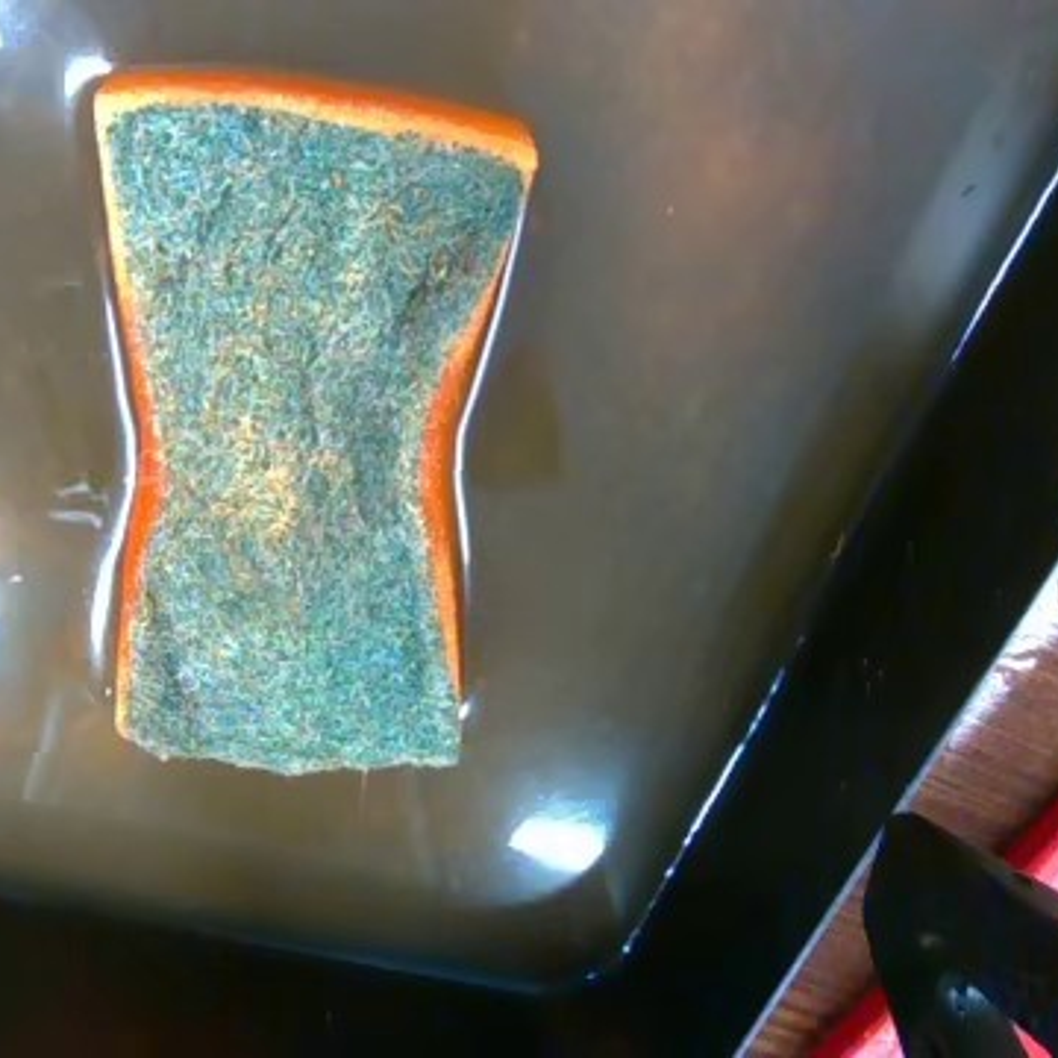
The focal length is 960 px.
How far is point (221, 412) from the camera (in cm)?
11.9
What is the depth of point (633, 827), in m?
0.185
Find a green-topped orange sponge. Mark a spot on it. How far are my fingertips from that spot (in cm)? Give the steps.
Where the fingertips would meet: at (387, 870), depth ≈ 9.5 cm
Green-topped orange sponge: at (292, 412), depth ≈ 12.0 cm
Ahead = object depth - fingertip depth = 12.0 - 9.5 = 2.5 cm
Right of the fingertips ≈ -1.2 cm
Down from the fingertips ≈ -4.9 cm
Total distance = √(ahead² + right² + down²) = √(2.5² + (-1.2)² + (-4.9)²) = 5.6 cm
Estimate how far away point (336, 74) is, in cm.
13.0
